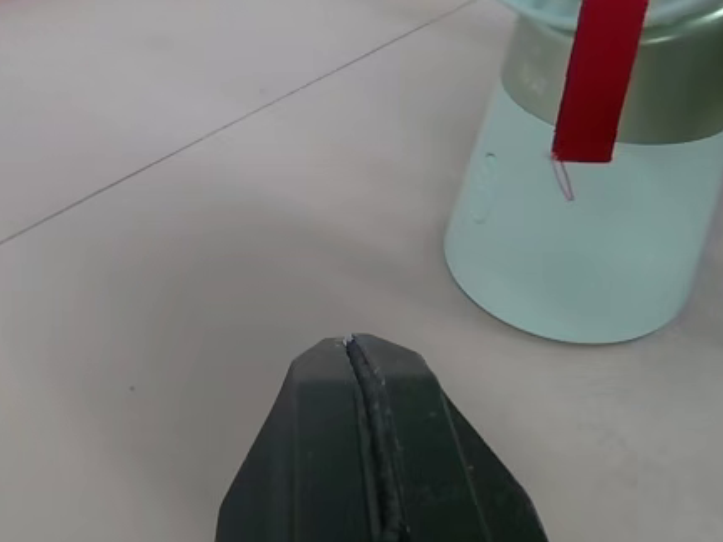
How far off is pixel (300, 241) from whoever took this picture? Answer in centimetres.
Roughly 23.0cm.
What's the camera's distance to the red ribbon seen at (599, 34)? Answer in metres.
Roughly 0.120m.
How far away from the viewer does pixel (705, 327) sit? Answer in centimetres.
Roughly 20.4cm.
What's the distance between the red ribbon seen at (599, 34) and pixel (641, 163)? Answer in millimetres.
Roughly 58mm.
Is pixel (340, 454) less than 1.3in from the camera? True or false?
False.
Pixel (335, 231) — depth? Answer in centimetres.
Roughly 23.5cm.
